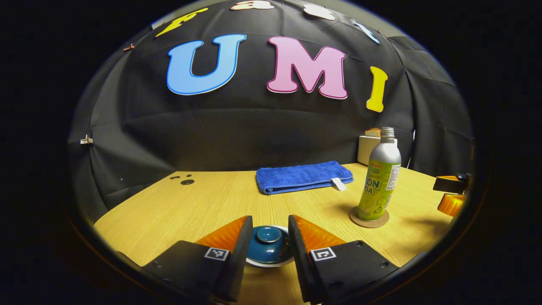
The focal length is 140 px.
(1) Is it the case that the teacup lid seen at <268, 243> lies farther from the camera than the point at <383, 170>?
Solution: no
